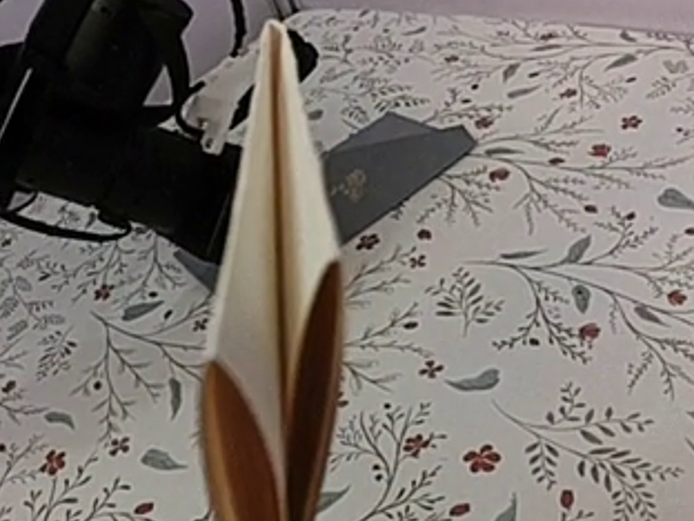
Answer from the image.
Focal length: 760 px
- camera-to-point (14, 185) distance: 364mm
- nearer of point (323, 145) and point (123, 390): point (123, 390)
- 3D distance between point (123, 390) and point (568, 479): 278mm
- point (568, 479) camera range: 333mm
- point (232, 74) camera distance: 430mm
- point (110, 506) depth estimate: 395mm
